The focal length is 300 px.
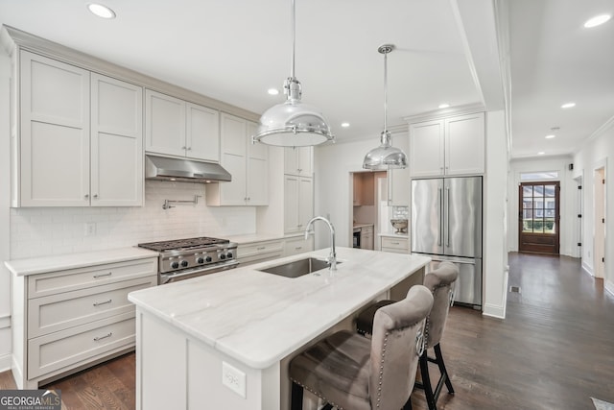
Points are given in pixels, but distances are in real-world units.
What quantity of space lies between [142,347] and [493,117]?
4.23 meters

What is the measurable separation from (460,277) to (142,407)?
3721mm

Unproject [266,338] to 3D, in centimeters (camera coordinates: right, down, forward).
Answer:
(-15, 50, 113)

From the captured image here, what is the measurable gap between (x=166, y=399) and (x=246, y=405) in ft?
2.14

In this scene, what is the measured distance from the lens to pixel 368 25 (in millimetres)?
2123

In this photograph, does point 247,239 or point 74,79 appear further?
point 247,239

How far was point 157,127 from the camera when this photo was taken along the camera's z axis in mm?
3133

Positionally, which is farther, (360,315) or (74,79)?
(74,79)

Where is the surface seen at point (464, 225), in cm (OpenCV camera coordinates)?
(204, 26, 388)

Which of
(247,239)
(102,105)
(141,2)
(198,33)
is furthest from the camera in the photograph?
(247,239)

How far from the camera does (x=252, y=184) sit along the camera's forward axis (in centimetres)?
422

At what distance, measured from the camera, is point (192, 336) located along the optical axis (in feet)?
4.27

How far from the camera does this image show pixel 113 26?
7.04ft

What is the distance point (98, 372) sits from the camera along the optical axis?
2.45 meters

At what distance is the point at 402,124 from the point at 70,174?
4.22 meters

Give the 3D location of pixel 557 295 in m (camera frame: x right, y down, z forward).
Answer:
(3.77, 1.36, 4.51)

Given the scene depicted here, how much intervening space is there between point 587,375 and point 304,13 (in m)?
3.52

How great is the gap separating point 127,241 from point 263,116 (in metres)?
2.47

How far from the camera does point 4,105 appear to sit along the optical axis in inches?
96.7

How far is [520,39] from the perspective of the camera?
2.38 meters

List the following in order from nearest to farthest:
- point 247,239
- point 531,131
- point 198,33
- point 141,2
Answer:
point 141,2, point 198,33, point 247,239, point 531,131

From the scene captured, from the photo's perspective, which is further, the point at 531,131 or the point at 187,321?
the point at 531,131

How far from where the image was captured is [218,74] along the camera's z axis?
116 inches
